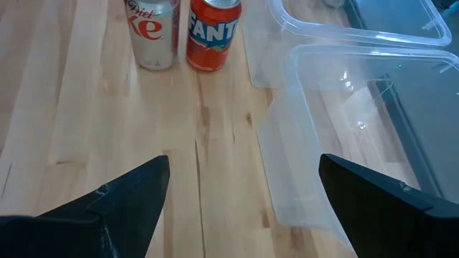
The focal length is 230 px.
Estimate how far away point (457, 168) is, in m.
0.360
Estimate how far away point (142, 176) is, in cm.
8.3
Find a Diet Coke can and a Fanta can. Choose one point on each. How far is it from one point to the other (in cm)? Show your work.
Diet Coke can: pixel (153, 29), depth ≈ 27.7 cm
Fanta can: pixel (211, 32), depth ≈ 29.2 cm
Offset across the image ≈ 6.9 cm
Depth offset = 29.2 - 27.7 = 1.5 cm
Distance = sqrt(offset across the image^2 + depth offset^2) = sqrt(6.9^2 + 1.5^2) = 7.1 cm
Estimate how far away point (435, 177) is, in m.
0.373
